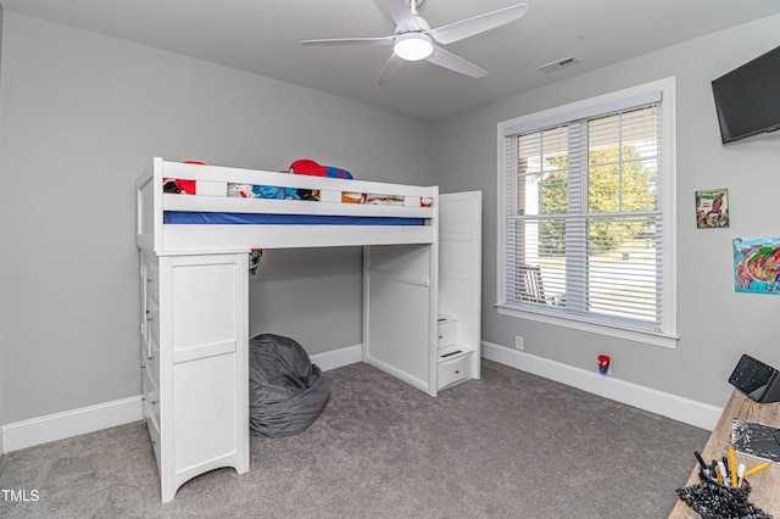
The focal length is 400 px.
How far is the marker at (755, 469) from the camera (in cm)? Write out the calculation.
Edges: (743, 476), (771, 462)
Physical size across the line of sight ≈ 9.5 cm
Apparent size = √((771 − 743)² + (476 − 462)²) = 31 px
Distance from the camera = focal length × physical size / apparent size = 400 × 9.5 / 31 = 122.6 cm
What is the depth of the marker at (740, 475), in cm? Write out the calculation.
Edges: (742, 463), (737, 487)
Physical size across the line of sight ≈ 6.9 cm
Apparent size = √((742 − 737)² + (487 − 463)²) = 25 px
Distance from the camera = focal length × physical size / apparent size = 400 × 6.9 / 25 = 110.4 cm
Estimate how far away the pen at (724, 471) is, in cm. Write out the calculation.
Edges: (722, 456), (726, 486)
Physical size across the line of sight ≈ 8.9 cm
Apparent size = √((726 − 722)² + (486 − 456)²) = 30 px
Distance from the camera = focal length × physical size / apparent size = 400 × 8.9 / 30 = 118.7 cm
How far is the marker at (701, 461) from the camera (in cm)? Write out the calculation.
Edges: (696, 450), (706, 474)
Physical size across the line of sight ≈ 7.9 cm
Apparent size = √((706 − 696)² + (474 − 450)²) = 26 px
Distance from the camera = focal length × physical size / apparent size = 400 × 7.9 / 26 = 121.5 cm
